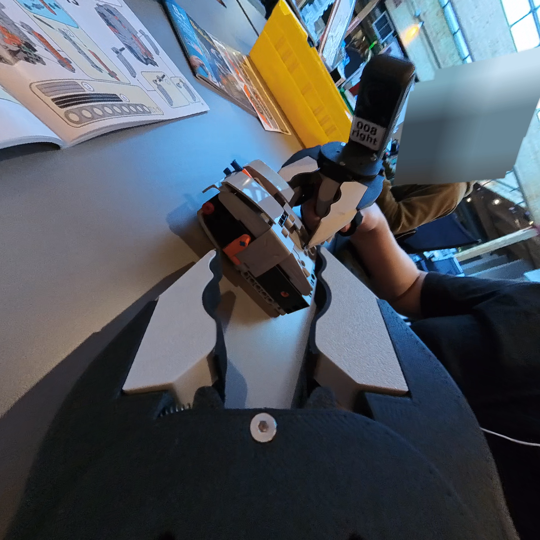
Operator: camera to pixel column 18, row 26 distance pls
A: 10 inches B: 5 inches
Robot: B
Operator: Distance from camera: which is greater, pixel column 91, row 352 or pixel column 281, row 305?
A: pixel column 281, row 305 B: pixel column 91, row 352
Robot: A
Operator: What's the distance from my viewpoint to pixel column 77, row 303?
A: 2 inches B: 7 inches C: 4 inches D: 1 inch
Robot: C
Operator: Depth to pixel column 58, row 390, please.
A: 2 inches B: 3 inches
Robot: B
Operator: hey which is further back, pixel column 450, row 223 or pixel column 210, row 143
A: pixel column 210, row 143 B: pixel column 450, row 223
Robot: B
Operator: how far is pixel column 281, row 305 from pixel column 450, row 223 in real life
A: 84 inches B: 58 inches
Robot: B
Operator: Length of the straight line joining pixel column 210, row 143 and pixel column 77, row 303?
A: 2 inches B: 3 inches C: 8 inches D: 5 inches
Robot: C
